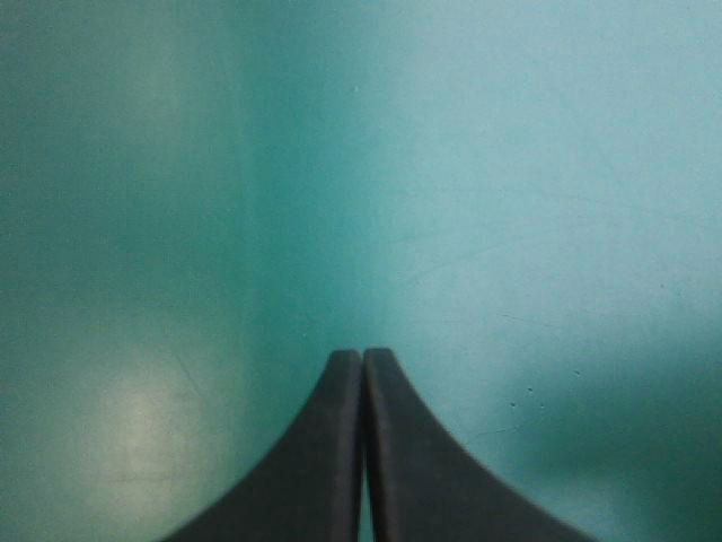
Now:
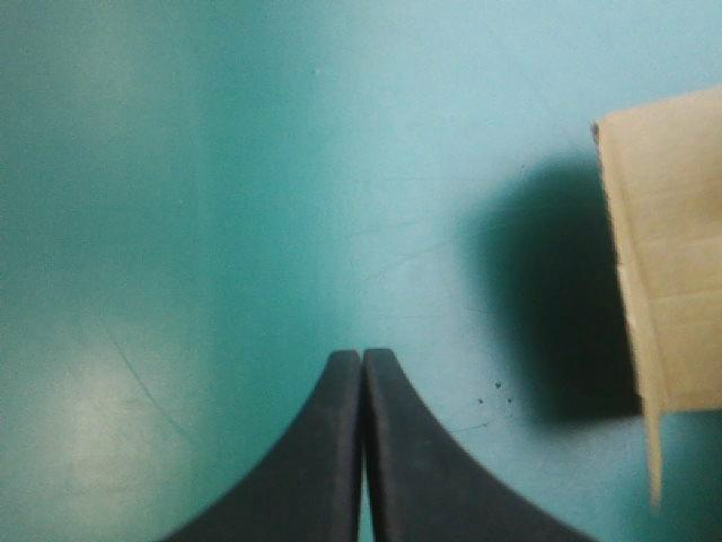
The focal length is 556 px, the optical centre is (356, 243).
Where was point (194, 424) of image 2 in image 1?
[238, 418]
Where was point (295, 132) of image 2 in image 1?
[334, 145]
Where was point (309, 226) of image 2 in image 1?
[347, 233]
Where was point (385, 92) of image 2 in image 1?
[421, 105]
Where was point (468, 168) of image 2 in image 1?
[501, 179]
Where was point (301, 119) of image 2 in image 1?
[341, 132]
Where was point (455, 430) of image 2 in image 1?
[486, 432]
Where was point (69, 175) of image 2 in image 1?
[127, 185]
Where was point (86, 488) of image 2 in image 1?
[139, 475]
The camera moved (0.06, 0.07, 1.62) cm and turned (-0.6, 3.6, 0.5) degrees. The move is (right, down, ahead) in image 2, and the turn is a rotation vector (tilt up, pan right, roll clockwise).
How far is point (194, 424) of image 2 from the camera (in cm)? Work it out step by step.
In image 1: (238, 418)
Lens distortion: small
Corrected for the turn = (238, 418) rotated by (0.6, -3.6, -0.5) degrees = (203, 415)
Disparity in x = 203 - 194 = 9 px, too small to triangulate
Estimated depth: about 30.6 cm
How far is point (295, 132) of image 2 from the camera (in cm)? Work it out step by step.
In image 1: (334, 145)
Lens distortion: small
Corrected for the turn = (334, 145) rotated by (0.6, -3.6, -0.5) degrees = (298, 139)
Disparity in y = 139 - 132 = 7 px, too small to triangulate
Estimated depth: about 33.7 cm
